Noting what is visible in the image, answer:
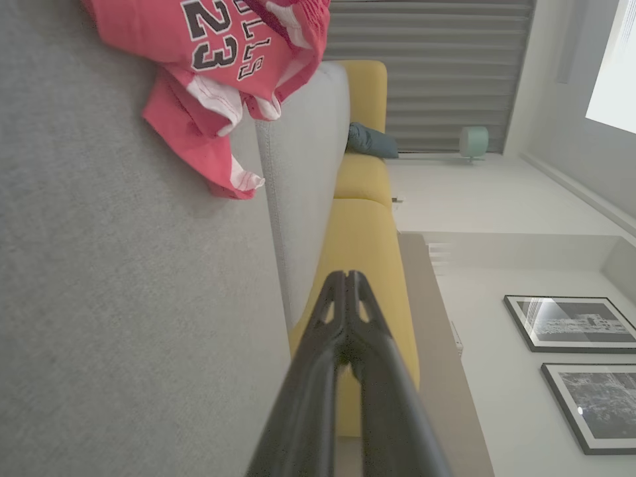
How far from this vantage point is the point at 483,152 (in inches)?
123.00

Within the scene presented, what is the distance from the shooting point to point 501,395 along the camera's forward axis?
4.248 ft

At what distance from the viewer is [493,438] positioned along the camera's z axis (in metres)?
1.136

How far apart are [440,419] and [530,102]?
3.656 m

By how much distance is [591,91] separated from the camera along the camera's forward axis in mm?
2531

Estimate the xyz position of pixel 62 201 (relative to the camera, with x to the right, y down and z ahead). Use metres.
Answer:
(-0.108, -0.016, 0.143)

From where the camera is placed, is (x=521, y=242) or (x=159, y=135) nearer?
(x=159, y=135)

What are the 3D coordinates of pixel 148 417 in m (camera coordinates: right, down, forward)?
(-0.101, 0.107, 0.193)

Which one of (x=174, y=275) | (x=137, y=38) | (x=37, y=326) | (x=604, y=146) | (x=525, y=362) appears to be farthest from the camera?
(x=604, y=146)

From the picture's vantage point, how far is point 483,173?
3059 mm

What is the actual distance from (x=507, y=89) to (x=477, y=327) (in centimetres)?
295.3

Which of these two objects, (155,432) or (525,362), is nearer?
(155,432)

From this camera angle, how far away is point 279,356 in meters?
0.472

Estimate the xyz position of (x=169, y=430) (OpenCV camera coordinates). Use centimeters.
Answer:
(-9.8, 12.6, 21.2)

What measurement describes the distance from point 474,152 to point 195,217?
11.240 feet

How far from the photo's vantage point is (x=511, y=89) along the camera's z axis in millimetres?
3363

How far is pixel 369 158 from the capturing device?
2.401 meters

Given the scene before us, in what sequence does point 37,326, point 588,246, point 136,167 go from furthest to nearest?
point 588,246 > point 136,167 > point 37,326

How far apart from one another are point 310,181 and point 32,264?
699 millimetres

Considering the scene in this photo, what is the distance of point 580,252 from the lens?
2000 millimetres

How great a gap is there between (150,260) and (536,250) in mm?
2408

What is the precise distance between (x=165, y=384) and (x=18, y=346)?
0.098 meters

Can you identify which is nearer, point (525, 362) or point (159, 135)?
point (159, 135)
